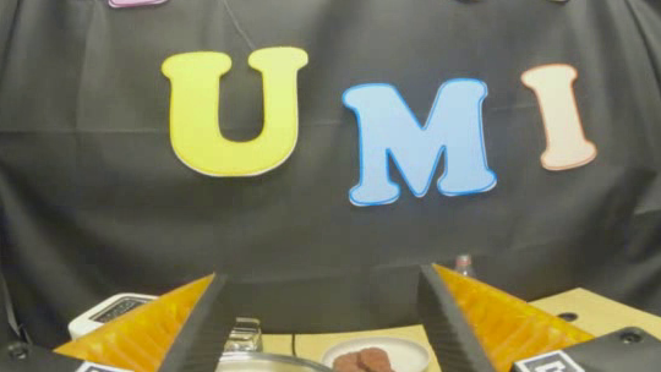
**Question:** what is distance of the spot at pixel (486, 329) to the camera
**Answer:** Its depth is about 10.2 centimetres.

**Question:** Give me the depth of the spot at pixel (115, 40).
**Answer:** Roughly 82.5 centimetres from the viewpoint.

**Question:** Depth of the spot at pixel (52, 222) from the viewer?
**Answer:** I'd estimate 81.3 centimetres.

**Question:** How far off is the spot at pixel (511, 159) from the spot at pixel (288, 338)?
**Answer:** Approximately 71.3 centimetres.

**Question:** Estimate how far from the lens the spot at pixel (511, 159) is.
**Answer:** I'd say 88.4 centimetres.

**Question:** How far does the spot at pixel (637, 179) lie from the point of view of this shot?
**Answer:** Estimated at 85.6 centimetres.

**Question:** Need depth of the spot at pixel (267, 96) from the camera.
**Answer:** 85.7 centimetres or so.

